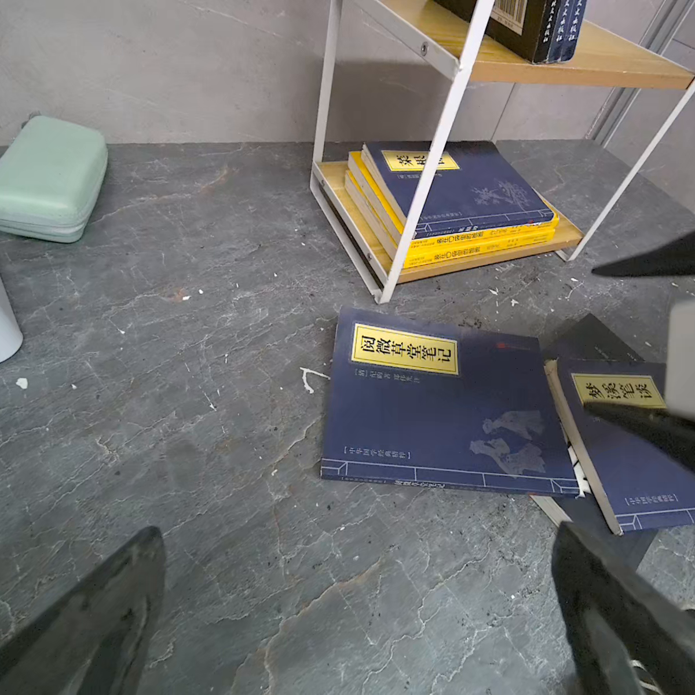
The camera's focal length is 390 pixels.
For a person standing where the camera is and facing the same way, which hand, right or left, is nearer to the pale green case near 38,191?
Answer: Left.
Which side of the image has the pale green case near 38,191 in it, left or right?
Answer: Left.
